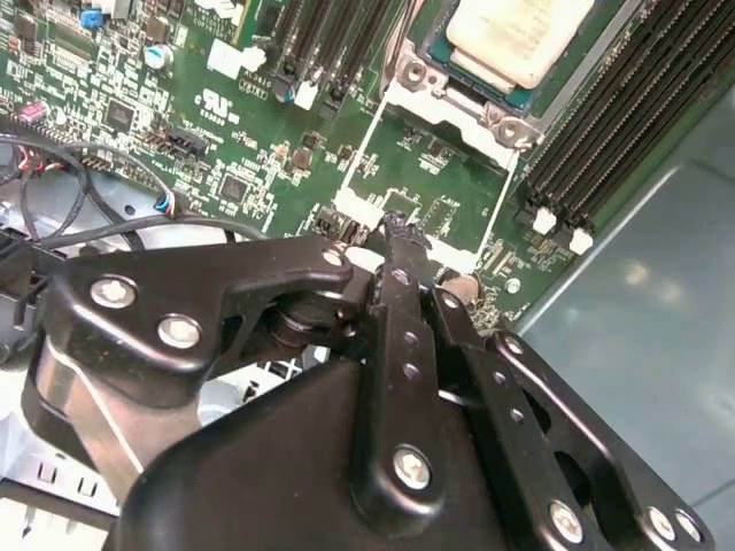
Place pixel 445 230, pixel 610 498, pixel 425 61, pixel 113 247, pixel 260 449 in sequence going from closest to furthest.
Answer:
pixel 260 449 → pixel 610 498 → pixel 425 61 → pixel 445 230 → pixel 113 247

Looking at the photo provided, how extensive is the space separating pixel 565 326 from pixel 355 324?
0.529 ft

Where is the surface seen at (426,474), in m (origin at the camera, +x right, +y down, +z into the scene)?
(0.008, 0.028, 0.063)

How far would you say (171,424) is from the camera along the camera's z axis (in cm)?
6.6

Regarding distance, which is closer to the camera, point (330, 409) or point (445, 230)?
point (330, 409)

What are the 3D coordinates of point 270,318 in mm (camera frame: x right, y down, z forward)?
(-22, 11, 107)

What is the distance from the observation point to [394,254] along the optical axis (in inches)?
5.43

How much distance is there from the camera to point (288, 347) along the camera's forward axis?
0.110 meters

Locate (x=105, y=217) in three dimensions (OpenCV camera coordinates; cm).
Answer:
(-12.6, -2.7, 21.9)

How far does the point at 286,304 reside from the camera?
0.356ft

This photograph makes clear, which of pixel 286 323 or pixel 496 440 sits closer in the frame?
pixel 496 440

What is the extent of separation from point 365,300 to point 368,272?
0.013 m

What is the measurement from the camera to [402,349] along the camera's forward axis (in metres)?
0.088

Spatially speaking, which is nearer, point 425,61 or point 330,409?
point 330,409

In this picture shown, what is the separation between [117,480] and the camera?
0.202 ft

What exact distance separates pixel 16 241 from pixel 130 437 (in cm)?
17.3

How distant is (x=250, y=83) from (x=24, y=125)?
0.352 feet

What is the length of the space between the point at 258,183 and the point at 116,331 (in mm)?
162

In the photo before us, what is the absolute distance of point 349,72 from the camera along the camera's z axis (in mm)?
186

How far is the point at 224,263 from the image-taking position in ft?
0.293

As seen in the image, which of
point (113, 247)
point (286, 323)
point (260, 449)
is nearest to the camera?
point (260, 449)

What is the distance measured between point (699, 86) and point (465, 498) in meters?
0.194

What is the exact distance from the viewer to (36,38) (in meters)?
0.189
